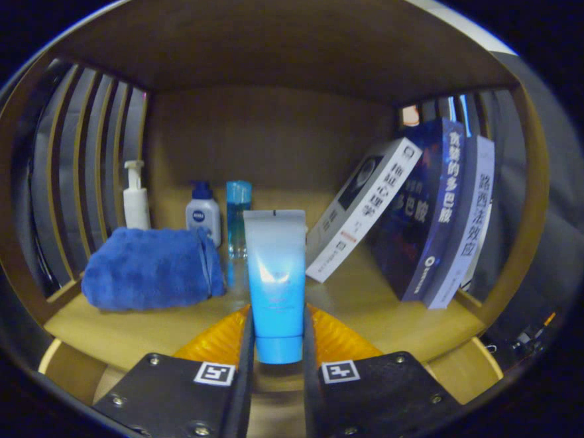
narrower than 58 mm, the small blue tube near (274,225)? Yep
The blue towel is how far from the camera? 190 mm
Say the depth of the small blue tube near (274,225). 124 mm
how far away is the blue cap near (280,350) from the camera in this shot 113 mm
